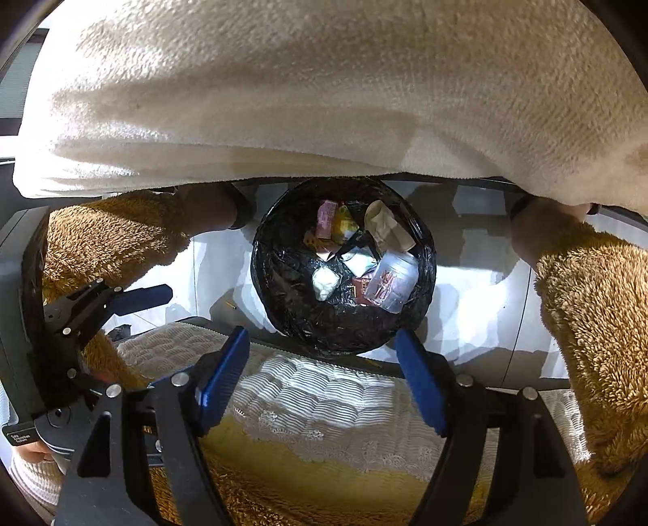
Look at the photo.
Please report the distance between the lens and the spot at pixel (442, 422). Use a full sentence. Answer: From the lens, the spot at pixel (442, 422) is about 62 mm away.
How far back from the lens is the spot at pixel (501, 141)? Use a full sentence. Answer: The z-distance from the camera to the spot at pixel (501, 141) is 67 mm.
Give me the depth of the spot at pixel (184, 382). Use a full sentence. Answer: The image puts the spot at pixel (184, 382) at a depth of 69 mm.
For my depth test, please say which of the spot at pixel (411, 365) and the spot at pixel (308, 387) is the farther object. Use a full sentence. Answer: Of the pair the spot at pixel (411, 365) and the spot at pixel (308, 387), the one farther out is the spot at pixel (308, 387).
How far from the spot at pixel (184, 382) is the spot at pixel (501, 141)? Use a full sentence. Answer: Measured in 3D, the distance from the spot at pixel (501, 141) to the spot at pixel (184, 382) is 146 mm.
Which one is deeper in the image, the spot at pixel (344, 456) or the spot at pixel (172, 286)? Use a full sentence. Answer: In terms of distance to the camera, between the spot at pixel (172, 286) and the spot at pixel (344, 456) the larger belongs to the spot at pixel (172, 286).
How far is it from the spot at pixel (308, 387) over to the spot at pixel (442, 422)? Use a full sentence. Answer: distance from the spot at pixel (308, 387) to the spot at pixel (442, 422) is roughly 279 mm
